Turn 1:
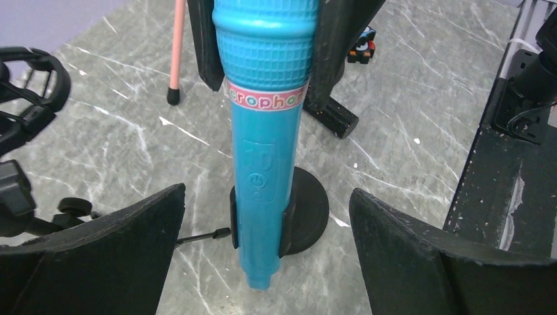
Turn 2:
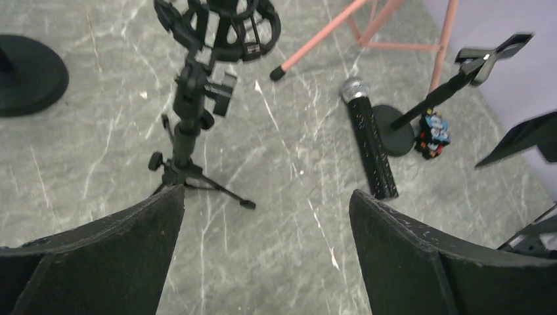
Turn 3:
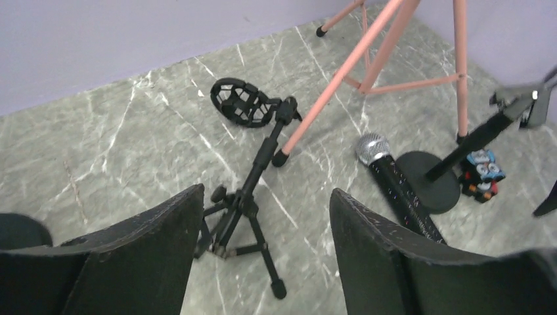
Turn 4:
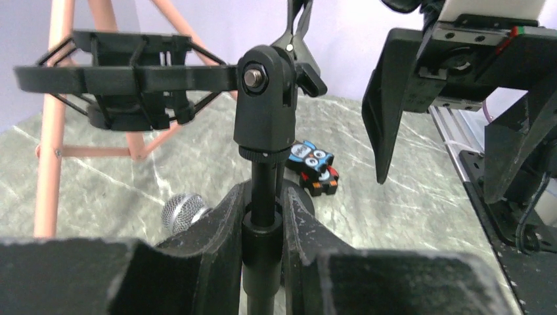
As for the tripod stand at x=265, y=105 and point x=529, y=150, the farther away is point x=529, y=150.
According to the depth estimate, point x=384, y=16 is 57 cm from the camera.
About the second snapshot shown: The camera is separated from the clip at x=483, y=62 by 35 cm.
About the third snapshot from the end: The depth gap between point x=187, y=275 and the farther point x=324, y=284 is 5 cm.
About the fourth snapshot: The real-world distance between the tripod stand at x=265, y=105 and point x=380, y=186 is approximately 37 cm.
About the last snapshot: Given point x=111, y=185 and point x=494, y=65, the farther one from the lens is point x=111, y=185.
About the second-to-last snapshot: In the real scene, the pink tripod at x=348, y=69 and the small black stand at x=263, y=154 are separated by 15 cm, point to point.
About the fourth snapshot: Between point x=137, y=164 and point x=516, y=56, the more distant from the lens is point x=137, y=164.
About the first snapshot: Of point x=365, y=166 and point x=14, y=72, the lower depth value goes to point x=365, y=166.
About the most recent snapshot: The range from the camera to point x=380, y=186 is 42 cm.
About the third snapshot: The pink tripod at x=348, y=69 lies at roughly 36 cm from the camera.
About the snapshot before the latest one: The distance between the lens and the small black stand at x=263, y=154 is 35 cm.
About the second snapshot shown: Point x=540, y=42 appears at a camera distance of 63 cm.
